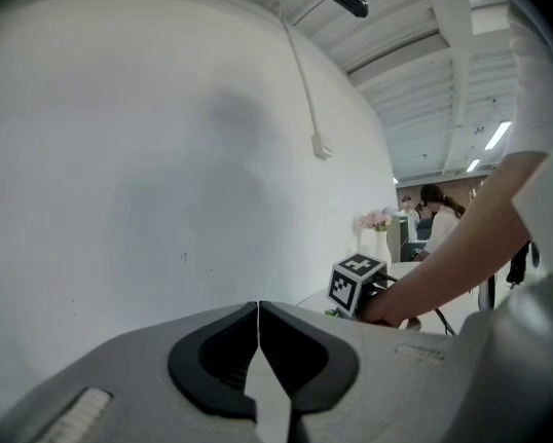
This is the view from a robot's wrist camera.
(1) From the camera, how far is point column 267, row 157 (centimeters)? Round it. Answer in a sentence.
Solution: Point column 267, row 157 appears at a camera distance of 44 centimeters.
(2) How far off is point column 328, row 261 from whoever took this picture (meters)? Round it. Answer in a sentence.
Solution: In this image, the depth of point column 328, row 261 is roughly 0.62 meters.
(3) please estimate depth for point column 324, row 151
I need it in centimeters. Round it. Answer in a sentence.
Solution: Seen from the camera, point column 324, row 151 lies at a depth of 58 centimeters.
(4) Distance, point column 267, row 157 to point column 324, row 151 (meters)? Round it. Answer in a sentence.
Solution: The direct distance between point column 267, row 157 and point column 324, row 151 works out to 0.27 meters.
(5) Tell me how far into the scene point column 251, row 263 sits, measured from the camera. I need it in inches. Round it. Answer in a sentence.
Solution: Looking through the camera, point column 251, row 263 is about 15 inches away.
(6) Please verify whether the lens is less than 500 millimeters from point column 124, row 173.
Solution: yep
